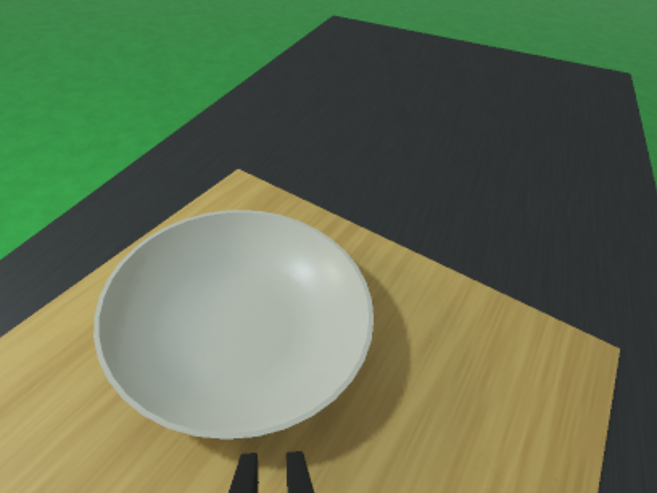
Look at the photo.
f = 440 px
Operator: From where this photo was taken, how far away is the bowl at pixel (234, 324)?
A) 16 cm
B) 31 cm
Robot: B
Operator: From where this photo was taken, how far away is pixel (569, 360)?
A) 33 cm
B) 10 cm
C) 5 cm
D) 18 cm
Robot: A
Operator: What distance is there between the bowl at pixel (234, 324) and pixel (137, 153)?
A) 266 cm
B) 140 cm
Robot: B
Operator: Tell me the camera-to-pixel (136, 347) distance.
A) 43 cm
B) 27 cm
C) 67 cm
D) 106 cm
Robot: B
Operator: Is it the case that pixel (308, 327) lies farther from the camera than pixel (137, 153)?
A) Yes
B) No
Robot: B
